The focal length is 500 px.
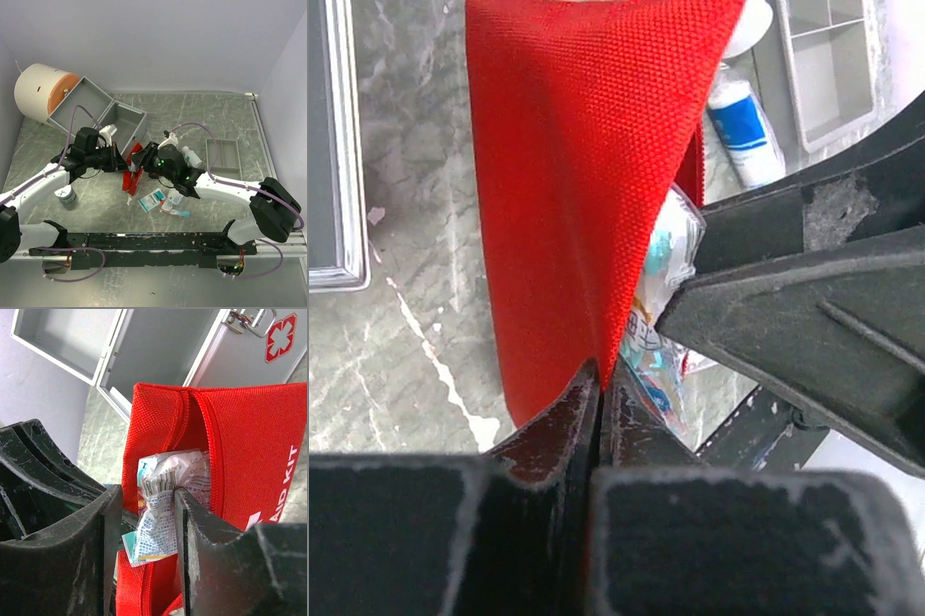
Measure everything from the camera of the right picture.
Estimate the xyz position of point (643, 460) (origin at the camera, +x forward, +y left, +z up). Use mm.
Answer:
(78, -4, -24)

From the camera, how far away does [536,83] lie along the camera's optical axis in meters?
0.121

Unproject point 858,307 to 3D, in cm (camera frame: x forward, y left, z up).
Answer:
(11.2, -5.5, 0.0)

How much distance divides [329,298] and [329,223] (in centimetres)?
10.9

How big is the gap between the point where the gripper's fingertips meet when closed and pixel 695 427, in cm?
26.2

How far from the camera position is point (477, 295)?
0.875 ft

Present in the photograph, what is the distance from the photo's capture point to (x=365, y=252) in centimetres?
12.1

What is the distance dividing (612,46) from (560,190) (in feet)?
0.123

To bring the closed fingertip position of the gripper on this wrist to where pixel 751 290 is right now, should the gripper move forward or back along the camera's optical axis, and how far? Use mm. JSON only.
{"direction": "back", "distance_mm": 42}

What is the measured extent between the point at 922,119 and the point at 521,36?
0.113 metres

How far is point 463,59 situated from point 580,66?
0.174 m

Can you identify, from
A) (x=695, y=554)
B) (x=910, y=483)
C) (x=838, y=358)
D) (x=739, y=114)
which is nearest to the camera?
(x=695, y=554)

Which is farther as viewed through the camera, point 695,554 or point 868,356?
point 868,356

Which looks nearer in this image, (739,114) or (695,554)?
(695,554)

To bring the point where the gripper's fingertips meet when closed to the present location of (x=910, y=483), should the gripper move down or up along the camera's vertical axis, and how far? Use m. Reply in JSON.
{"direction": "down", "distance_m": 0.242}

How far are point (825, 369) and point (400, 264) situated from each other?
198 millimetres

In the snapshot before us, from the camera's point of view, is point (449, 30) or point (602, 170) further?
point (449, 30)

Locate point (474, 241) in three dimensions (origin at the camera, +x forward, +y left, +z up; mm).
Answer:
(263, 73, 35)

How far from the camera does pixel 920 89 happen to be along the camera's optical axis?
1.990 feet

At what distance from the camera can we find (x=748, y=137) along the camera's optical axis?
0.363 m

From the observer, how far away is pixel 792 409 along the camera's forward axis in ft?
1.579

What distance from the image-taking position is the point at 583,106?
0.108 m

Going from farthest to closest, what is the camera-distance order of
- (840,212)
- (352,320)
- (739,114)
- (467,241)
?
(739,114) > (467,241) > (352,320) > (840,212)

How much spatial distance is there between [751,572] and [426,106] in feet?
0.850

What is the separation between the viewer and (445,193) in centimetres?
25.1

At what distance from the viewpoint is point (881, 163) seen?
0.138m

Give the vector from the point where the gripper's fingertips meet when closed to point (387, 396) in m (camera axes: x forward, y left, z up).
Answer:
(0.092, 0.114, -0.022)
